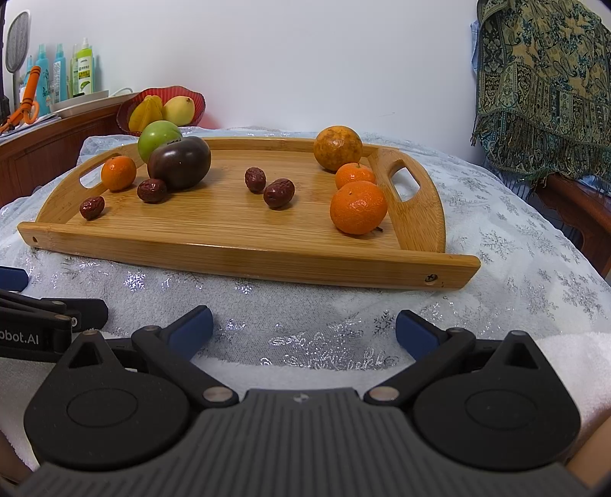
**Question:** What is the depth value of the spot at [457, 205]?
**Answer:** approx. 11.1 inches

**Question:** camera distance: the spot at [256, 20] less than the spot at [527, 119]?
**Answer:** no

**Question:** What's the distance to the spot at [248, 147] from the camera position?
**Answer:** approx. 14.5 inches

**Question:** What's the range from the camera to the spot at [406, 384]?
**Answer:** approx. 2.4 inches

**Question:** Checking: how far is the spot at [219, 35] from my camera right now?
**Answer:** approx. 22.7 inches

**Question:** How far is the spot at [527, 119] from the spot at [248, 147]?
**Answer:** approx. 25.1 inches

